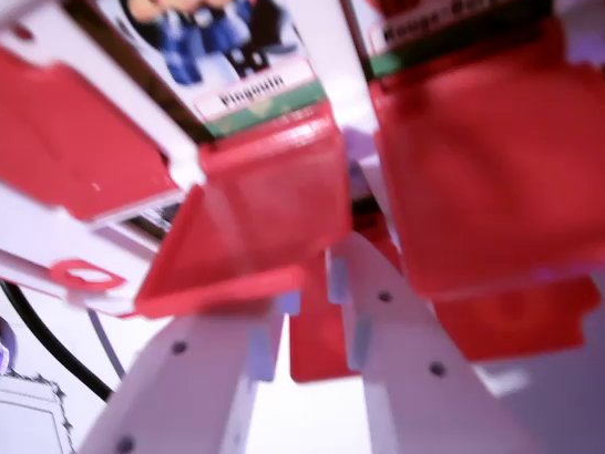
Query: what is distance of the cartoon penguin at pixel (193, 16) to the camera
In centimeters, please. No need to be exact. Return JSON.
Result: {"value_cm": 5}
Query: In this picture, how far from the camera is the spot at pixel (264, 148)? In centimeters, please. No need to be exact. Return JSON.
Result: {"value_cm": 6}
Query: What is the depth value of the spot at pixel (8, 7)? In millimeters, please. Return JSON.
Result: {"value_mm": 41}
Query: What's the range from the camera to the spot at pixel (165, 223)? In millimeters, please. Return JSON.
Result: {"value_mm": 98}
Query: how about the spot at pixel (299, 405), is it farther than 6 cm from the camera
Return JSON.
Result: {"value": true}
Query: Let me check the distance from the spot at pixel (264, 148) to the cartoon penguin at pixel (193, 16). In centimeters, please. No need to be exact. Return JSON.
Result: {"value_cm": 2}
